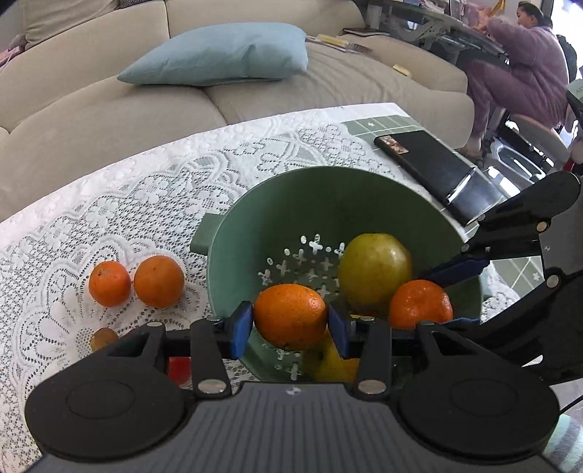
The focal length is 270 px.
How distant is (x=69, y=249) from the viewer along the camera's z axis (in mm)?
250

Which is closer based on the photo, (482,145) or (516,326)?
(516,326)

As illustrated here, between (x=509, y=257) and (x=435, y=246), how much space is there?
8.5 cm

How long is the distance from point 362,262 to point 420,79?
94.5cm

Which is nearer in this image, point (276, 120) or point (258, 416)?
point (258, 416)

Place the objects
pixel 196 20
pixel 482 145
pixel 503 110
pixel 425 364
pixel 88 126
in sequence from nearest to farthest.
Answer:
pixel 425 364, pixel 88 126, pixel 196 20, pixel 503 110, pixel 482 145

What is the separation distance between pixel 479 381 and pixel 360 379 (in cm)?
3.3

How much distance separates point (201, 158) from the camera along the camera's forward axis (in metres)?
0.362

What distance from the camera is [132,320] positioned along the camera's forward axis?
0.212 metres

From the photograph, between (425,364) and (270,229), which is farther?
(270,229)

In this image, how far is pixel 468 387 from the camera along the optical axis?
0.050 m

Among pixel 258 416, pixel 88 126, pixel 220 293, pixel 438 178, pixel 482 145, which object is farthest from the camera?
pixel 482 145

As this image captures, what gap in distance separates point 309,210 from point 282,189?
4.0cm

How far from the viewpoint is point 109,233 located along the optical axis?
0.270 metres

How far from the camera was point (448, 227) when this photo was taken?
8.09 inches

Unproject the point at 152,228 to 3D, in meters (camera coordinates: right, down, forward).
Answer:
(-0.159, -0.016, 0.279)

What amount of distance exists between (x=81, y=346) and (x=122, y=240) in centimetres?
12.9

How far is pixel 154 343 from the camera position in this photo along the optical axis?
7.8 cm

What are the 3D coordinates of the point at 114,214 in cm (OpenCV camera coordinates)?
(-22.5, -3.7, 28.8)

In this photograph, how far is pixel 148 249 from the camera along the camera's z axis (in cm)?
26.2

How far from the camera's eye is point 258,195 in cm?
20.8

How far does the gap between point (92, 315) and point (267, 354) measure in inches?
7.04

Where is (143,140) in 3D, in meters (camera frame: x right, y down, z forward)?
(-0.263, -0.181, 0.401)
